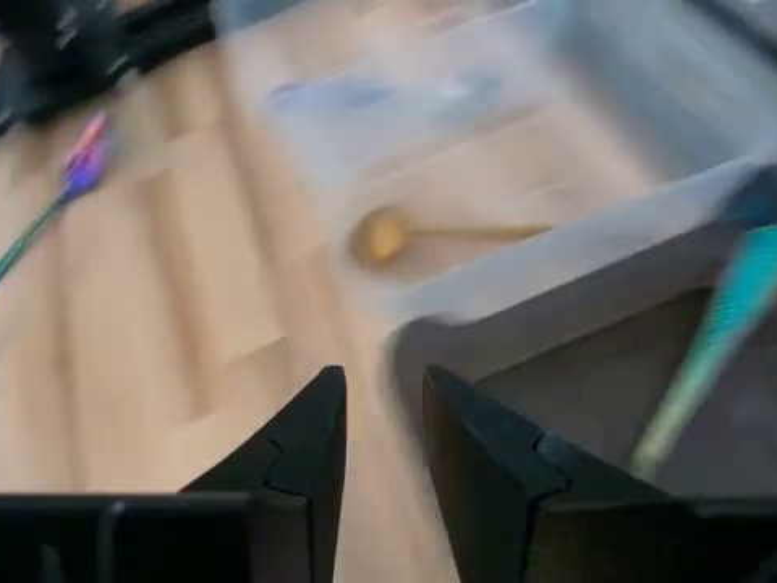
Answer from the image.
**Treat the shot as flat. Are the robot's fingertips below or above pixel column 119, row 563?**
Above.

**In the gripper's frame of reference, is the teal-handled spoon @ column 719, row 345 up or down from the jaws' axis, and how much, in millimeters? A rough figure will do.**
Down: 43 mm.

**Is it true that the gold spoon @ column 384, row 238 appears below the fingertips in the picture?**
No.

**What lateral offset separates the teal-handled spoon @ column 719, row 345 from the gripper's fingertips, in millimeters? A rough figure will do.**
Right: 151 mm.

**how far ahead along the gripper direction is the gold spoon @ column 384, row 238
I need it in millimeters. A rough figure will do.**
217 mm.

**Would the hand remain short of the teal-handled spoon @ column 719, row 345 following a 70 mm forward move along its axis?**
Yes.

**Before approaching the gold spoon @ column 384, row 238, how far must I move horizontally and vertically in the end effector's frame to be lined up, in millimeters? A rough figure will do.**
Right: 15 mm, down: 25 mm.

